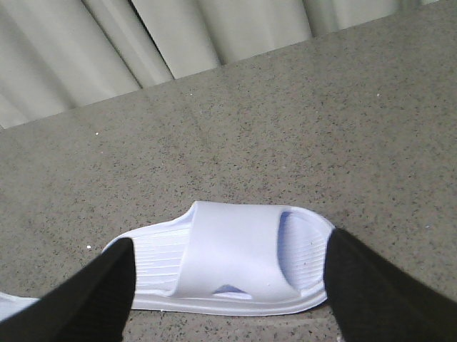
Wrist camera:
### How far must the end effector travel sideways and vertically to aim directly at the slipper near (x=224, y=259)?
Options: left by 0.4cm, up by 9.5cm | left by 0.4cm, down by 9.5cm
left by 0.4cm, down by 9.5cm

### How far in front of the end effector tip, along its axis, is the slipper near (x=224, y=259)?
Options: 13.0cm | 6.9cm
13.0cm

